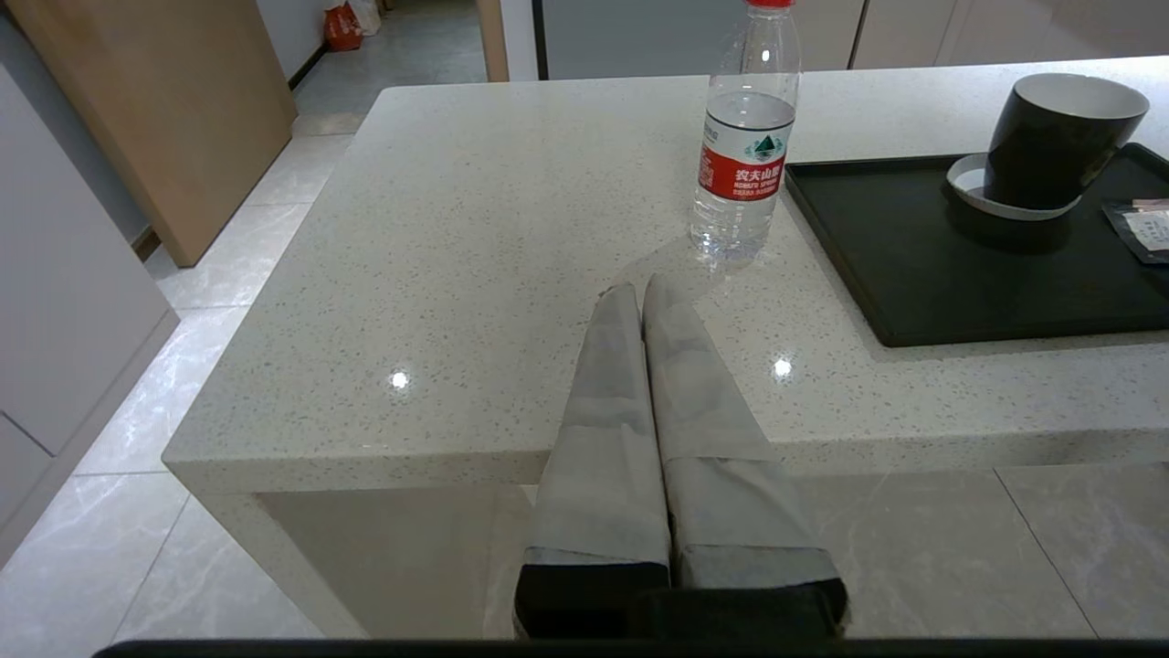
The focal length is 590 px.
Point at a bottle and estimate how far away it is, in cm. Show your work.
Position in the image: (745, 146)
Edge pixels: (702, 128), (788, 140)
Size in pixels = sqrt((788 - 702)**2 + (140 - 128)**2) = 87 px
True size ~ 6.1 cm
Depth = focal length * true size / size in pixels = 590 * 6.1 / 87 = 41.4 cm
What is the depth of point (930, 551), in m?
1.18
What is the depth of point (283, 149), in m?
2.92
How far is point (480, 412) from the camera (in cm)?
38.0
